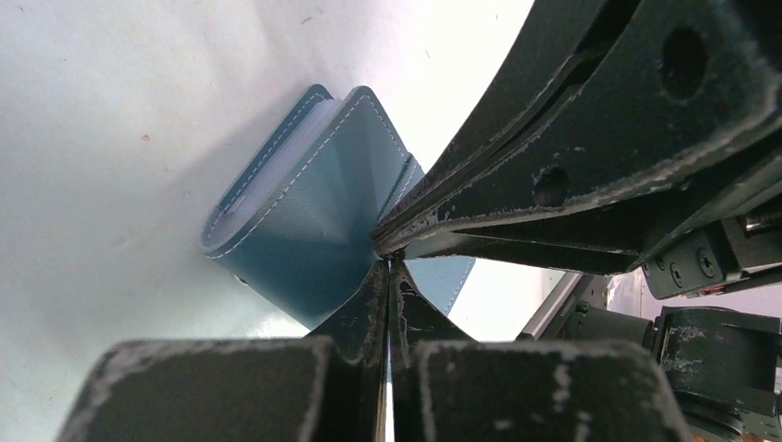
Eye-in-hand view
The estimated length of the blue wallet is seven centimetres.
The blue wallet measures five centimetres across.
